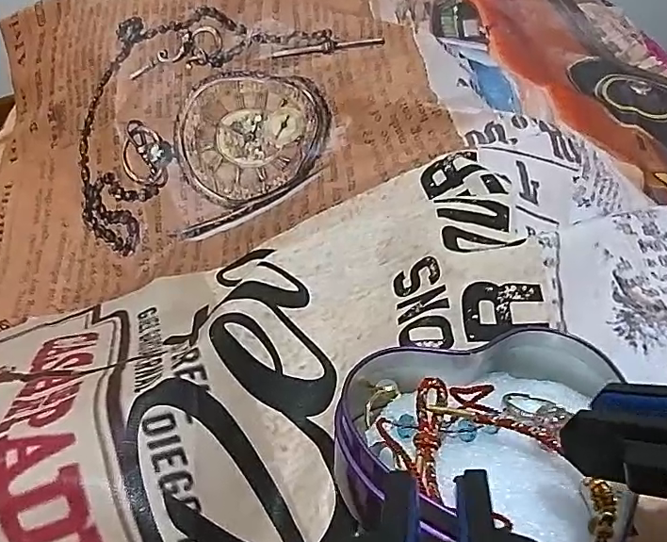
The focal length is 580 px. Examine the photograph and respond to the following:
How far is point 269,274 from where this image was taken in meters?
0.282

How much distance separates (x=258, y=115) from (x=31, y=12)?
27.3 cm

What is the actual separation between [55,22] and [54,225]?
0.673 ft

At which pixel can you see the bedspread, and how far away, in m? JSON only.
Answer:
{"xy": [215, 321], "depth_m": 0.246}

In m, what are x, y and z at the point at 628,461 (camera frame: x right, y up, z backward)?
(0.066, -0.042, -0.113)

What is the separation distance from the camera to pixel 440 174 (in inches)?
13.70

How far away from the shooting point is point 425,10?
2.194 ft

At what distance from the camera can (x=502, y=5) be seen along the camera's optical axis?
651 millimetres

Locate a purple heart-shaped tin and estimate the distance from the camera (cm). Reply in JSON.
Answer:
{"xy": [359, 471], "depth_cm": 16.2}

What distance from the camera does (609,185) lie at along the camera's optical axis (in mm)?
377

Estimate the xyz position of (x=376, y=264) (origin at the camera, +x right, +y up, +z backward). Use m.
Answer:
(0.021, 0.003, -0.280)

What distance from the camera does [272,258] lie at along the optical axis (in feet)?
0.960

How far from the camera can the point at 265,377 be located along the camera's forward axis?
0.780ft

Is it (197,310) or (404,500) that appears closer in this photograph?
(404,500)

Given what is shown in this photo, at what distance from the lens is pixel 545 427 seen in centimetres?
17.3

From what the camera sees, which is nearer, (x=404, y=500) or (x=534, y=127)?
(x=404, y=500)

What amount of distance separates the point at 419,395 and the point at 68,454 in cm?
12.9

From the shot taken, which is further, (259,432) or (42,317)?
(42,317)

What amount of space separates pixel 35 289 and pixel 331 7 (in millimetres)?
439
